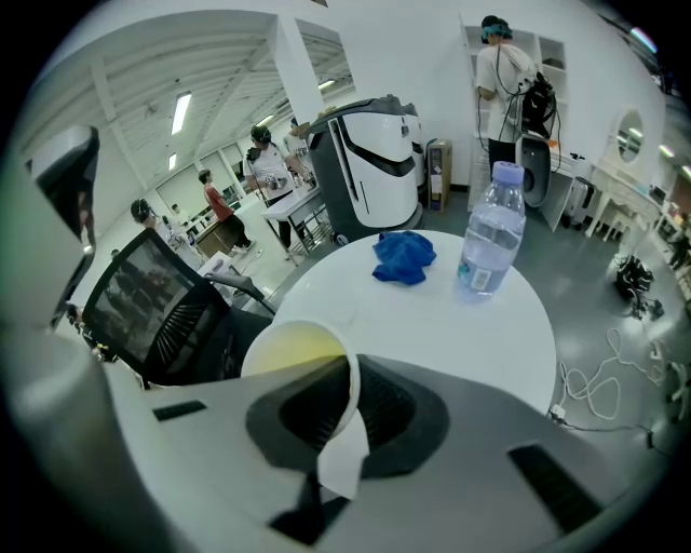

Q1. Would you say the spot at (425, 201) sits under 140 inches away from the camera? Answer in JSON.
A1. {"answer": true}

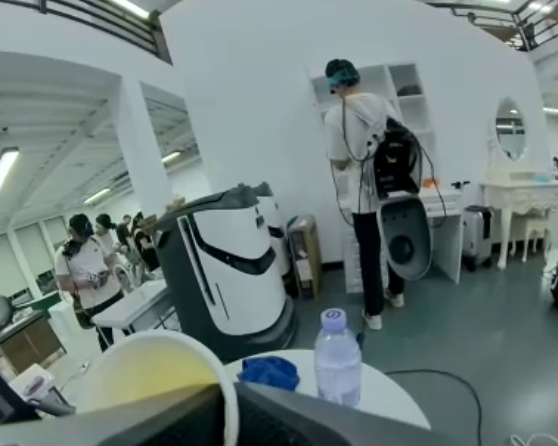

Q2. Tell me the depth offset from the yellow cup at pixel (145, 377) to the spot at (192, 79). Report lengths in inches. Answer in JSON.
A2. {"answer_in": 87}

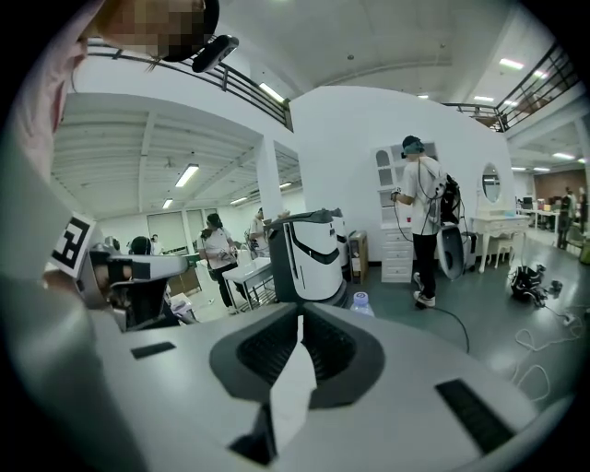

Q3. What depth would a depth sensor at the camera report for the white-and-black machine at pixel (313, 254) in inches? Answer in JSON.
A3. {"answer_in": 48}

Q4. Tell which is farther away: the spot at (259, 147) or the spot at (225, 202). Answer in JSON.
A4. {"answer": "spot at (225, 202)"}

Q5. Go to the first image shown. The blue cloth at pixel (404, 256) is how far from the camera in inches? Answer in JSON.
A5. {"answer_in": 11}

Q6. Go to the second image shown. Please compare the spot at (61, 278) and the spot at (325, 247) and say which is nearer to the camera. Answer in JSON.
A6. {"answer": "spot at (61, 278)"}

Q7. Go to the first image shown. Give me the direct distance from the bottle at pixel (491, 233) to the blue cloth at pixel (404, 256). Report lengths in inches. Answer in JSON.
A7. {"answer_in": 6}

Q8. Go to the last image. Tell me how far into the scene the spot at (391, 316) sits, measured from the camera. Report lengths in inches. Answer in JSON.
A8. {"answer_in": 42}

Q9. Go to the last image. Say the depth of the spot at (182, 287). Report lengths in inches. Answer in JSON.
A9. {"answer_in": 93}

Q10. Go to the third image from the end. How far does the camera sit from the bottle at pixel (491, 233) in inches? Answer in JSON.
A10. {"answer_in": 5}

